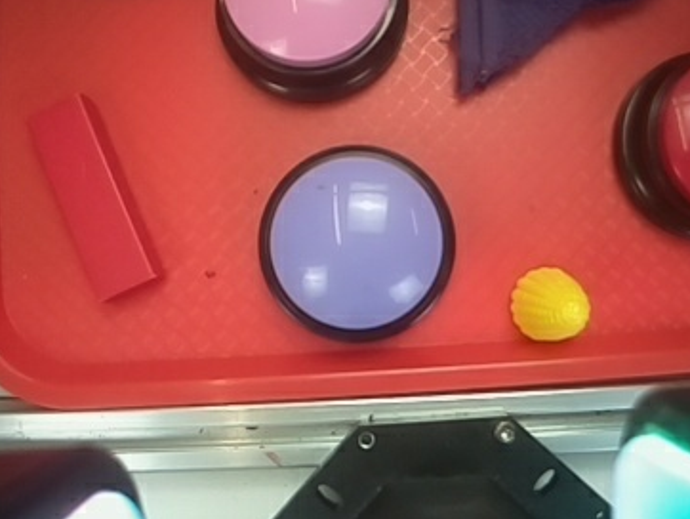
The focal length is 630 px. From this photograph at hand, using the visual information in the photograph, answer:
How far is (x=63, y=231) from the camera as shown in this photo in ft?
0.99

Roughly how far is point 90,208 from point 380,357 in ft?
0.49

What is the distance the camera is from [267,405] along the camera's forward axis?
28.9cm

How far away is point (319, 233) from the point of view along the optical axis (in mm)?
263

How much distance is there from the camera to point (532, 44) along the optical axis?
280mm

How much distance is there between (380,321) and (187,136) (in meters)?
0.13

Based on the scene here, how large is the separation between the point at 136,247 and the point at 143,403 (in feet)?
0.23

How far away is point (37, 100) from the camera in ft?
1.01

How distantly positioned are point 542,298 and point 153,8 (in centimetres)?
23.0

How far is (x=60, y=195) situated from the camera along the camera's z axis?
11.62 inches

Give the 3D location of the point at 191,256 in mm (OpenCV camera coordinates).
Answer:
(-72, -1, 299)

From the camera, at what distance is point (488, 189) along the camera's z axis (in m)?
0.29

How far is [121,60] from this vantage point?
1.003 feet

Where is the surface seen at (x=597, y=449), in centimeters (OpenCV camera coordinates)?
(11.6, 8.8, 28.0)

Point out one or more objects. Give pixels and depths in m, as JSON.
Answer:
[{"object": "purple button", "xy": [359, 241], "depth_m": 0.262}]
